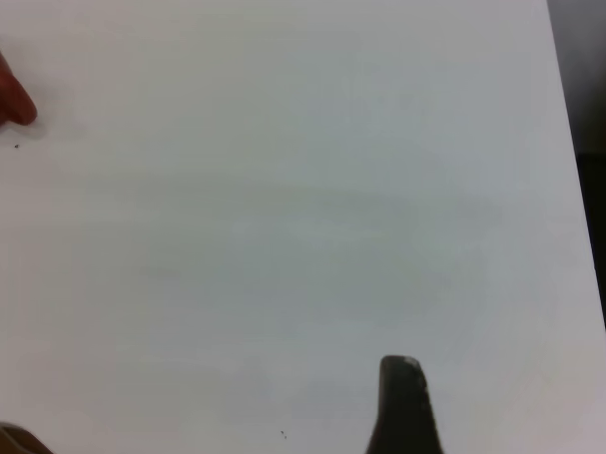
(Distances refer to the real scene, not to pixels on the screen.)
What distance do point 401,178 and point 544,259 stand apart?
0.140m

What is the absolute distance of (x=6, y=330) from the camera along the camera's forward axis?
47.7 centimetres

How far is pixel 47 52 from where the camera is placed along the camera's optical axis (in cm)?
61.6

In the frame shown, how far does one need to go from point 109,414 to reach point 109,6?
1.397 ft

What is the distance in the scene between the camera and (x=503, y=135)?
579mm

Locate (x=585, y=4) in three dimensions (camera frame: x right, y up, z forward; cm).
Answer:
(43.6, 34.4, 94.9)

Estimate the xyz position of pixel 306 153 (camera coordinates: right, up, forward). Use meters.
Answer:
(0.004, 0.069, 0.564)

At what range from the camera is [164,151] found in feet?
1.842

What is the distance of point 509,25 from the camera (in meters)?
0.648

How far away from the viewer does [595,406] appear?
1.504 ft

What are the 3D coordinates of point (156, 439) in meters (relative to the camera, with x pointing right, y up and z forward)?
(-0.106, -0.154, 0.440)

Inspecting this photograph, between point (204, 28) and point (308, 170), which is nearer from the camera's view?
point (308, 170)

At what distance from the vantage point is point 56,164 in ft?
1.810

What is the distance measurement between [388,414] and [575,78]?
1.139 metres

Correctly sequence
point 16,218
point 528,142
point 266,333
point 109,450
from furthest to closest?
point 528,142 > point 16,218 > point 266,333 > point 109,450

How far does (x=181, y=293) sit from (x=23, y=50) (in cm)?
31.8

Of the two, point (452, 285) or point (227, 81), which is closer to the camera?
point (452, 285)

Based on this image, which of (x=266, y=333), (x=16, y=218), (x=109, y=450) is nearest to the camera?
(x=109, y=450)

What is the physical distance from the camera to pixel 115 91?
0.593 m

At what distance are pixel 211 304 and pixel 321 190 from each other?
14.4cm

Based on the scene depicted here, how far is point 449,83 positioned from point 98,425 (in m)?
0.443

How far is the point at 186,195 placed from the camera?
1.768ft

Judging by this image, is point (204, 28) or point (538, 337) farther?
point (204, 28)
